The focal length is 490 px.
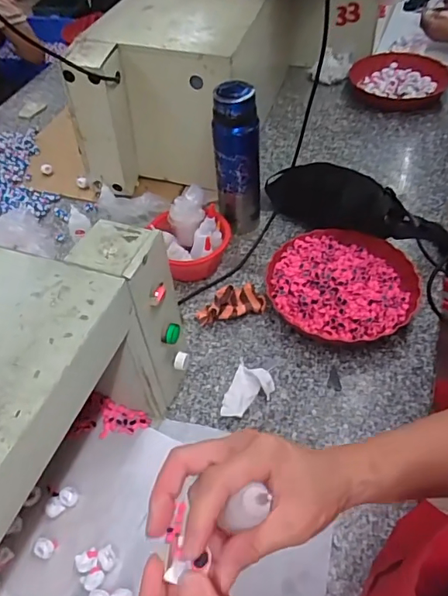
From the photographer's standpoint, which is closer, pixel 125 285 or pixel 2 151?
pixel 125 285

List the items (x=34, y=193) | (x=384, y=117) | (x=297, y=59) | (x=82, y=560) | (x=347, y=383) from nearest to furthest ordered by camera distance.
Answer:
(x=82, y=560) < (x=347, y=383) < (x=34, y=193) < (x=384, y=117) < (x=297, y=59)

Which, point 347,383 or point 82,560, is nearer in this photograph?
point 82,560

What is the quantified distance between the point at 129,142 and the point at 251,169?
29.1cm

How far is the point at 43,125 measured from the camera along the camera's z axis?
4.226 ft

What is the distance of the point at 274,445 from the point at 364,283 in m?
0.56

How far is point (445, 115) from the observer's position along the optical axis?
3.998ft

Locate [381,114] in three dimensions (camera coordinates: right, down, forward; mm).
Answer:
(388, -452, 1222)

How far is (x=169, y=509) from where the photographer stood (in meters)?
0.29

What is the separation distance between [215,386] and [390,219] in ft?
1.41

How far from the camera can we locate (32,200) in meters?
1.08

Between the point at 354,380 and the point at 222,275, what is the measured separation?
1.004ft

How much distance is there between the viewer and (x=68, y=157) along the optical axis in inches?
47.74

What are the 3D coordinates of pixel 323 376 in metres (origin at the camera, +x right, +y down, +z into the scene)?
(0.153, 0.121, 0.755)

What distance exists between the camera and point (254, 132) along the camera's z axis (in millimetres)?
840

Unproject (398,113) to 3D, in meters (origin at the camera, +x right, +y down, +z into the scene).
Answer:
(0.426, -0.451, 1.213)

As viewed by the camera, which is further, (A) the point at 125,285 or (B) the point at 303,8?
(B) the point at 303,8

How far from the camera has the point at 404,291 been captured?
0.83 meters

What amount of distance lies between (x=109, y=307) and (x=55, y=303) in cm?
5.4

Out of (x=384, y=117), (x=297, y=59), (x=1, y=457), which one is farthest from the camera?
(x=297, y=59)

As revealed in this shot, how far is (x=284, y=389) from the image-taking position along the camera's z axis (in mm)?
745

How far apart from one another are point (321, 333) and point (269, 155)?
0.55 meters

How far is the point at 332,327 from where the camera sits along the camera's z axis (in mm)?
775
